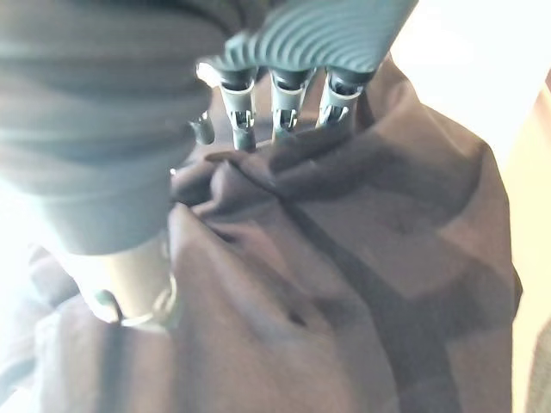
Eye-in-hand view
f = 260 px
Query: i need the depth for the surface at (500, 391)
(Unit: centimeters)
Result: 9.6 cm.
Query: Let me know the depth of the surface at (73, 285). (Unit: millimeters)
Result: 122 mm.
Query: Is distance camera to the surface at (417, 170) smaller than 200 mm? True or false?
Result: True.
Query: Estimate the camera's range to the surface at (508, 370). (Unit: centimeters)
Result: 9.9 cm.
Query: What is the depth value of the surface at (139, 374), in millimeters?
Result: 96 mm.
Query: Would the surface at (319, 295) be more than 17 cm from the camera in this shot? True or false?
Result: False.
